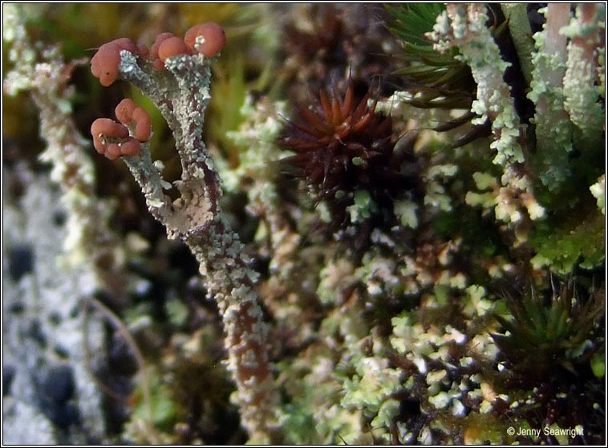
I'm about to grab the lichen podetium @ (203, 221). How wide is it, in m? around 0.003 meters
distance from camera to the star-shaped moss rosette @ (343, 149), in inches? around 2.1 inches
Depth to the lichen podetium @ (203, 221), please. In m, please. around 0.047 meters
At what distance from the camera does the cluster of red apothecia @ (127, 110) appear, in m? around 0.045 meters
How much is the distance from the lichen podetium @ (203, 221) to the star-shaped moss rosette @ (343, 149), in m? around 0.011 meters
